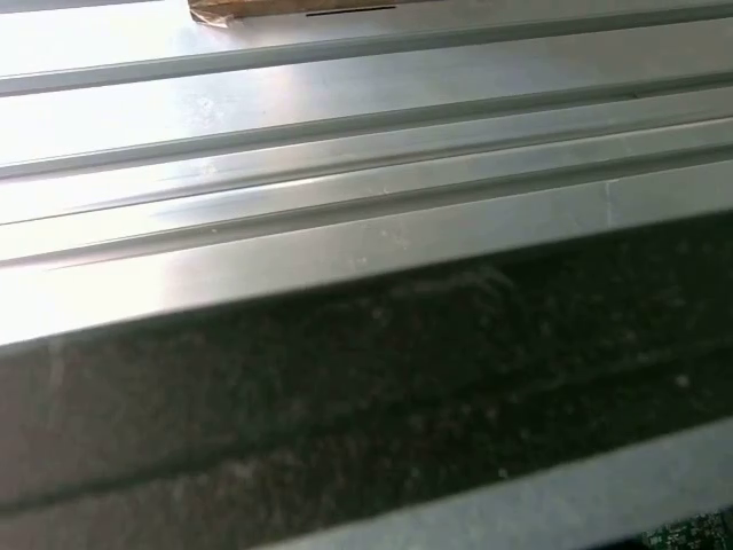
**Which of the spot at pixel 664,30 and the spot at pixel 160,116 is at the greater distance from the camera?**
Of the spot at pixel 664,30 and the spot at pixel 160,116, the more distant from the viewpoint is the spot at pixel 664,30.

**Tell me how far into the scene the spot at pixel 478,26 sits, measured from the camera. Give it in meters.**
The camera is separated from the spot at pixel 478,26 by 0.225 m.

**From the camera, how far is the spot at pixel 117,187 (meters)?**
The spot at pixel 117,187 appears at a camera distance of 0.195 m.

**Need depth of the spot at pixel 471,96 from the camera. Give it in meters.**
Along the camera's viewing axis, the spot at pixel 471,96 is 0.220 m out.

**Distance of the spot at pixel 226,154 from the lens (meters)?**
Along the camera's viewing axis, the spot at pixel 226,154 is 0.203 m out.

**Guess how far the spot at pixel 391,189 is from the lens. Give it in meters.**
In camera coordinates, the spot at pixel 391,189 has a depth of 0.215 m.

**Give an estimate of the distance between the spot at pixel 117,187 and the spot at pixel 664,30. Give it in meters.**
The spot at pixel 117,187 and the spot at pixel 664,30 sit about 0.287 m from each other.

